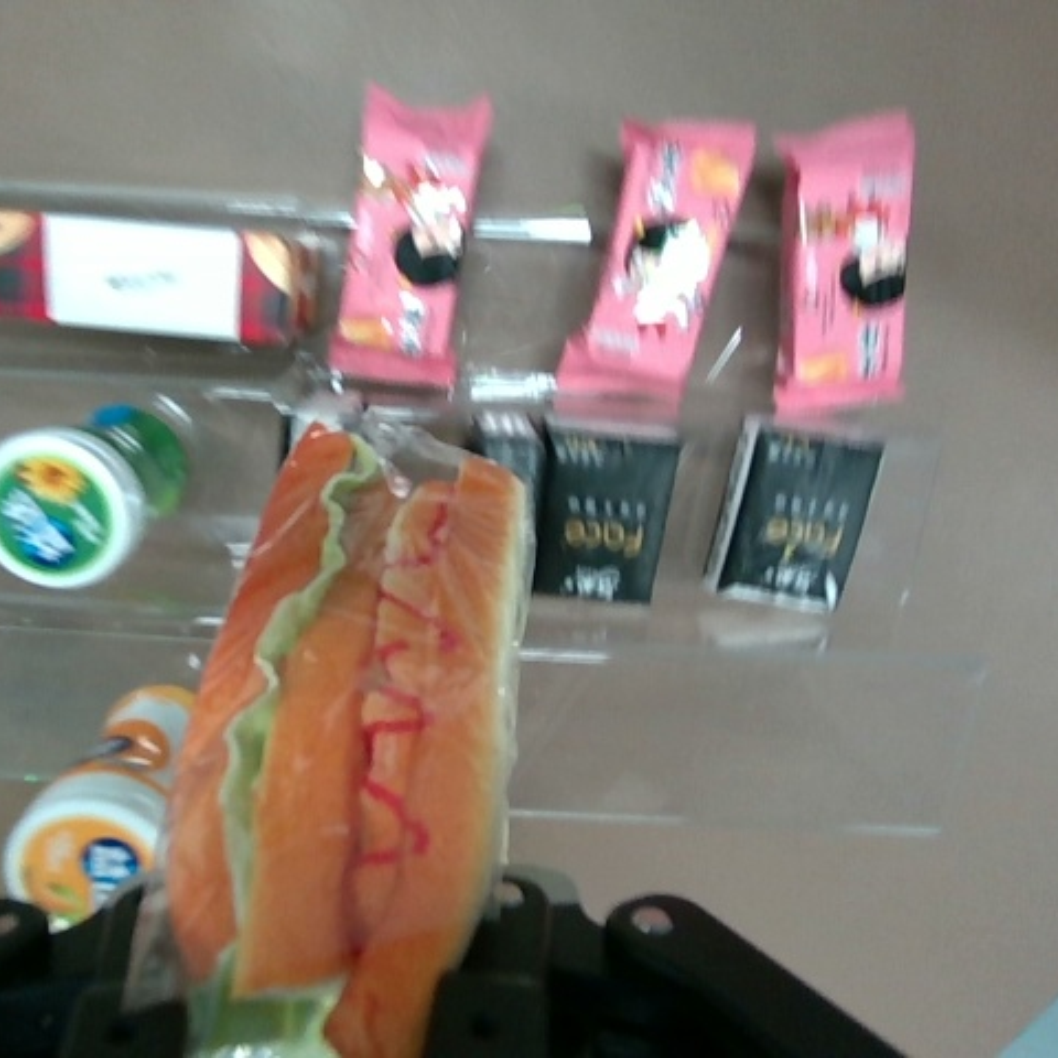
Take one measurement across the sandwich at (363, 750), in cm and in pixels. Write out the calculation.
Actual span ≈ 4.5 cm
Edge pixels: (190, 733), (510, 765)
Apparent span = √((510 − 190)² + (765 − 733)²) = 322 px
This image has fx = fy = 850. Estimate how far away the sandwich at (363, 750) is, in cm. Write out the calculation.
Depth = focal length × actual span / apparent span = 850 × 4.5 / 322 = 11.9 cm
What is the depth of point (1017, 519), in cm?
46.3
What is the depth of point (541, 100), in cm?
41.0
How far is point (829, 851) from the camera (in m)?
0.522
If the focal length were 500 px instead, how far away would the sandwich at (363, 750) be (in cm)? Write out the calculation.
Depth = focal length × actual span / apparent span = 500 × 4.5 / 322 = 7.0 cm
